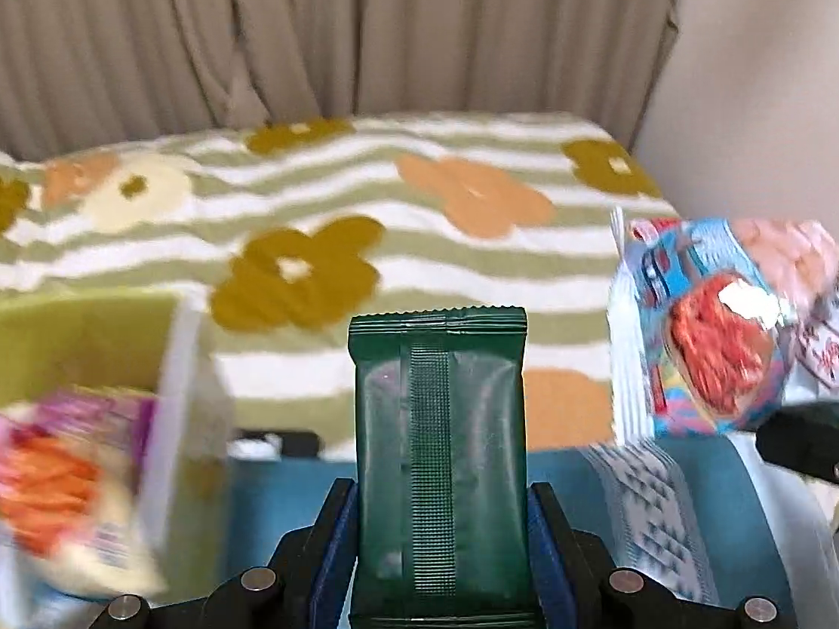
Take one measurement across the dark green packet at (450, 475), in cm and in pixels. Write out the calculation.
True size ≈ 4.2 cm
Edges: (358, 476), (525, 475)
Size in the image = √((525 − 358)² + (476 − 475)²) = 167 px
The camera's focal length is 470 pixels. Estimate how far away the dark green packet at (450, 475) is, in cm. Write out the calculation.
Depth = focal length × true size / size in the image = 470 × 4.2 / 167 = 11.8 cm
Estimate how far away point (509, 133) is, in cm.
101.1
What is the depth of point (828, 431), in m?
0.116
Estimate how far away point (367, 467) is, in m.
0.114
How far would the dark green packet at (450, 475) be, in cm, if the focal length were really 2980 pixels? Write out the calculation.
Depth = focal length × true size / size in the image = 2980 × 4.2 / 167 = 74.9 cm
